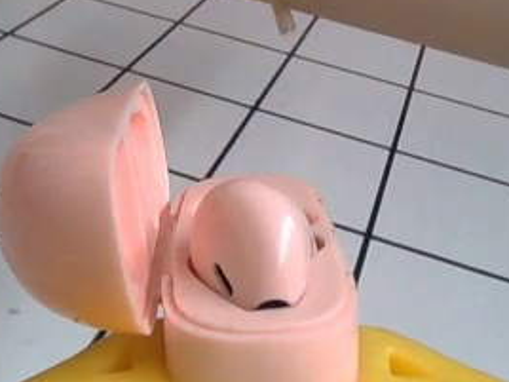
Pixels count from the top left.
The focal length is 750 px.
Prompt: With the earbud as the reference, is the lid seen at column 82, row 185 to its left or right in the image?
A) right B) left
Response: B)

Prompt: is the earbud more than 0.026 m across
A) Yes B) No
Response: B)

